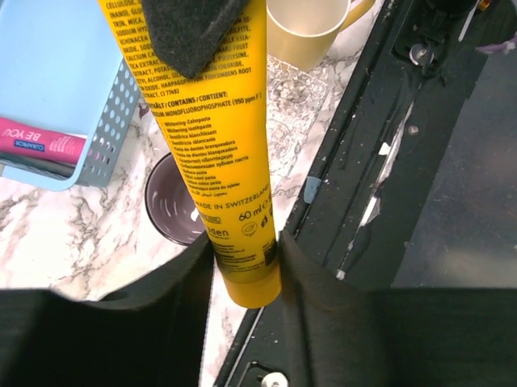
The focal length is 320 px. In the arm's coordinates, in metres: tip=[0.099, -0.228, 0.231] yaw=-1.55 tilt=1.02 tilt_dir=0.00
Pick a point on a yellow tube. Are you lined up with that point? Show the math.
Yellow tube: pixel (211, 116)
Where the gripper would land, going straight down: (246, 237)
Error right in the picture ≈ -0.011 m
Error up in the picture ≈ 0.034 m
Picture right, in the arm's axes = (cos(yaw), sin(yaw)) = (cos(-1.55), sin(-1.55)) = (0.021, -1.000)
Picture up, in the arm's axes = (-sin(yaw), cos(yaw)) = (1.000, 0.021)
Move = error right × picture right + error up × picture up = -0.011 × (0.021, -1.000) + 0.034 × (1.000, 0.021) = (0.034, 0.012) m
New position = tip + move = (0.099, -0.228) + (0.034, 0.012) = (0.133, -0.216) m
Length of the move = √(0.034² + 0.012²) = 0.036 m
Lined up (within 0.02 m)? 0.036 ≥ 0.02, so no
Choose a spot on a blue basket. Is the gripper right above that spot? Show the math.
Blue basket: pixel (67, 81)
Where the gripper would land, going straight down: (246, 237)
Error right in the picture ≈ -0.215 m
Error up in the picture ≈ 0.187 m
Picture right, in the arm's axes = (cos(yaw), sin(yaw)) = (cos(-1.55), sin(-1.55)) = (0.021, -1.000)
Picture up, in the arm's axes = (-sin(yaw), cos(yaw)) = (1.000, 0.021)
Move = error right × picture right + error up × picture up = -0.215 × (0.021, -1.000) + 0.187 × (1.000, 0.021) = (0.182, 0.219) m
New position = tip + move = (0.099, -0.228) + (0.182, 0.219) = (0.281, -0.009) m
Length of the move = √(0.182² + 0.219²) = 0.285 m
Lined up (within 0.02 m)? 0.285 ≥ 0.02, so no
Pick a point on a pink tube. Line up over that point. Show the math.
Pink tube: pixel (22, 140)
Where the gripper would land, going straight down: (246, 237)
Error right in the picture ≈ -0.237 m
Error up in the picture ≈ 0.103 m
Picture right, in the arm's axes = (cos(yaw), sin(yaw)) = (cos(-1.55), sin(-1.55)) = (0.021, -1.000)
Picture up, in the arm's axes = (-sin(yaw), cos(yaw)) = (1.000, 0.021)
Move = error right × picture right + error up × picture up = -0.237 × (0.021, -1.000) + 0.103 × (1.000, 0.021) = (0.098, 0.239) m
New position = tip + move = (0.099, -0.228) + (0.098, 0.239) = (0.197, 0.011) m
Length of the move = √(0.098² + 0.239²) = 0.258 m
Lined up to begin with (within 0.02 m)? 0.258 ≥ 0.02, so no
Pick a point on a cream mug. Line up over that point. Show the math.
Cream mug: pixel (304, 27)
Where the gripper would land, going straight down: (246, 237)
Error right in the picture ≈ 0.065 m
Error up in the picture ≈ 0.255 m
Picture right, in the arm's axes = (cos(yaw), sin(yaw)) = (cos(-1.55), sin(-1.55)) = (0.021, -1.000)
Picture up, in the arm's axes = (-sin(yaw), cos(yaw)) = (1.000, 0.021)
Move = error right × picture right + error up × picture up = 0.065 × (0.021, -1.000) + 0.255 × (1.000, 0.021) = (0.256, -0.060) m
New position = tip + move = (0.099, -0.228) + (0.256, -0.060) = (0.355, -0.288) m
Length of the move = √(0.256² + (-0.060)²) = 0.263 m
Lined up to begin with (within 0.02 m)? 0.263 ≥ 0.02, so no
